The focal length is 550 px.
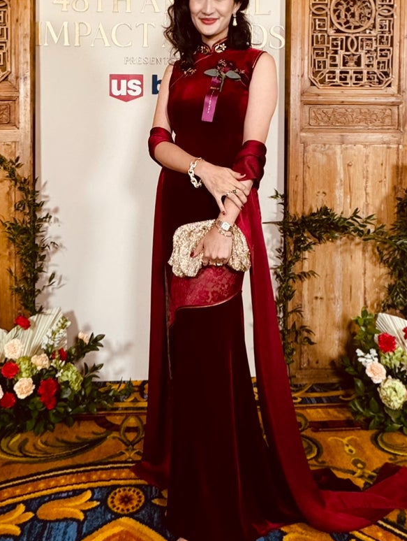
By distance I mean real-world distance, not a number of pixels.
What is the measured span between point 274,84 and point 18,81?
1768 millimetres

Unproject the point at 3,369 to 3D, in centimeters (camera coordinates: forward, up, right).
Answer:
(288, -46, -100)

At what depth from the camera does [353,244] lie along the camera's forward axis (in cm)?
334

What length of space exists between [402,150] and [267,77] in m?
1.71

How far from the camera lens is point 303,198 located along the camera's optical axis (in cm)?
325

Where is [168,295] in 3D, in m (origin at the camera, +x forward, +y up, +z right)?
(2.02, -0.07, -0.13)

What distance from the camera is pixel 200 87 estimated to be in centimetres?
186

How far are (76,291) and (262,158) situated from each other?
72.1 inches

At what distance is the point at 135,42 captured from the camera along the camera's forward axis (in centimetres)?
298

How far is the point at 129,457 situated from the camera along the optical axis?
2.71 metres

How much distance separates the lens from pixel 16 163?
118 inches

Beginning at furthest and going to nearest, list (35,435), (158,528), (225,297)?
(35,435), (158,528), (225,297)

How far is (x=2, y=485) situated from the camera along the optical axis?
98.9 inches

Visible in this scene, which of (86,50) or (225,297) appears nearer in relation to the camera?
(225,297)

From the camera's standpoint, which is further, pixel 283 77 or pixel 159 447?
pixel 283 77

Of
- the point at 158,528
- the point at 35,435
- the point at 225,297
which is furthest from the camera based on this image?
the point at 35,435

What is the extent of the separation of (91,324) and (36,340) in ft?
1.22

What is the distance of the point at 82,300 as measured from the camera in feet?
10.9

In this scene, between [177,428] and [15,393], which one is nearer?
[177,428]

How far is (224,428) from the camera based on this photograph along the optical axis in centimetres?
197

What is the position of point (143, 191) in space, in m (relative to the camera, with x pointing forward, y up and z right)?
(3.18, 0.48, -0.35)

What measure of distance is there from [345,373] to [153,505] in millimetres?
1538

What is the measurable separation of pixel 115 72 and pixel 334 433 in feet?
7.34
